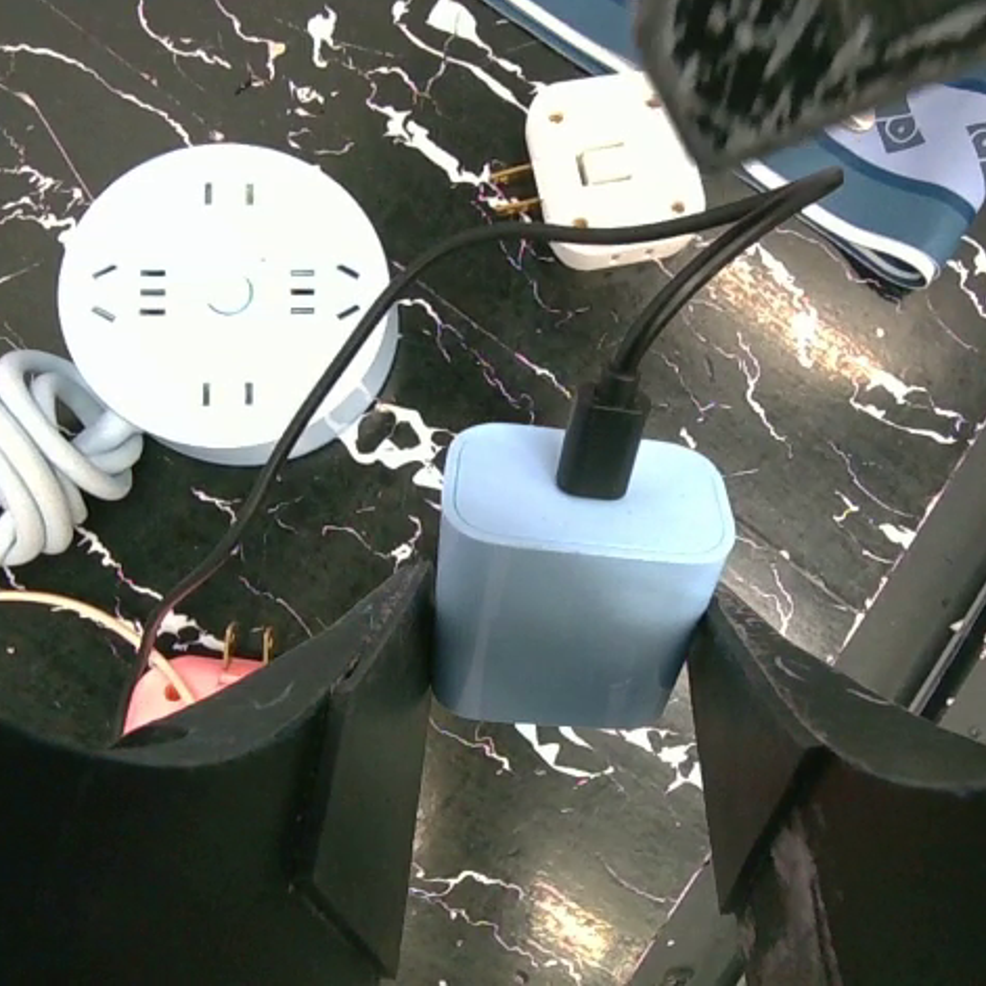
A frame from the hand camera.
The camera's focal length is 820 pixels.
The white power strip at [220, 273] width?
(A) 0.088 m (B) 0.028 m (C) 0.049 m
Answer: (A) 0.088 m
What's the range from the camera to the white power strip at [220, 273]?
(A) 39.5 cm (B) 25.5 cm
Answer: (B) 25.5 cm
